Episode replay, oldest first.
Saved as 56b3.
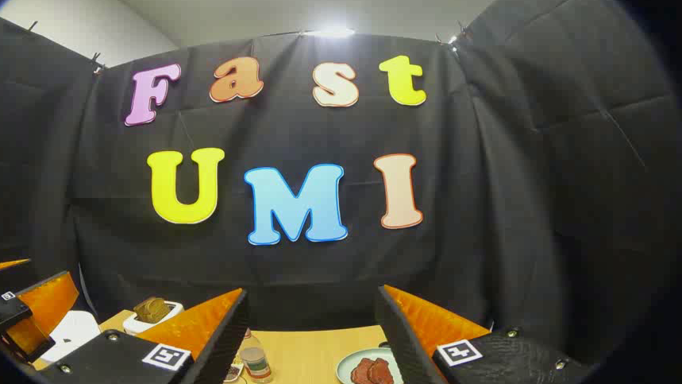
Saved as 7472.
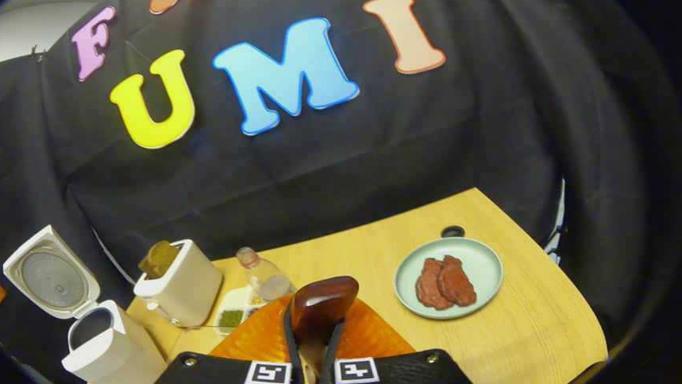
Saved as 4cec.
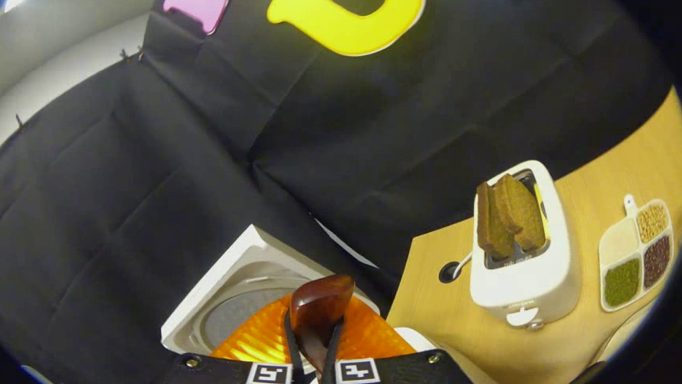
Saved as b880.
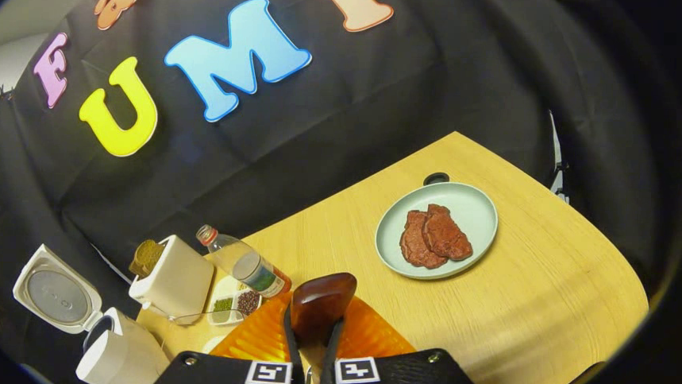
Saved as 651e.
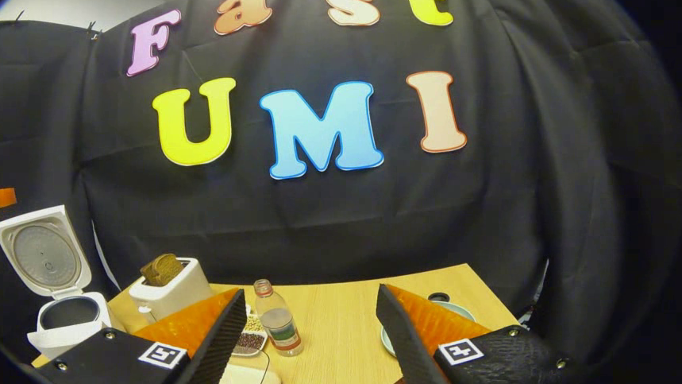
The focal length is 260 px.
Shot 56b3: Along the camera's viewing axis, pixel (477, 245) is 0.926 metres out.
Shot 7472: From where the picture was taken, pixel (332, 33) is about 0.592 metres away.
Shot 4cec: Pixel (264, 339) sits 0.088 metres from the camera.
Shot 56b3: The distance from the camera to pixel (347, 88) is 1.018 metres.
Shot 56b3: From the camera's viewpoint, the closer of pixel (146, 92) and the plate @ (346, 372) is the plate @ (346, 372).
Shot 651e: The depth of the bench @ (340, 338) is 0.484 metres.
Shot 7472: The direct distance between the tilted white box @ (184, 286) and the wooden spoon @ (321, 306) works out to 0.560 metres.
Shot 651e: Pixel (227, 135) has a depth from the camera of 0.751 metres.
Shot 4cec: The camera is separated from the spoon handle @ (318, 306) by 0.096 metres.
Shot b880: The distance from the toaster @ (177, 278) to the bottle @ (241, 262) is 0.290 metres.
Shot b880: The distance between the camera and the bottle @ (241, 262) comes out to 0.359 metres.
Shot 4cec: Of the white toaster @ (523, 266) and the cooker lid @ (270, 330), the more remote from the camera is the white toaster.
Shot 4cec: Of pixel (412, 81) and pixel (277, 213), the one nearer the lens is pixel (412, 81).
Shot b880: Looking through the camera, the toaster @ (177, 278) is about 0.490 metres away.
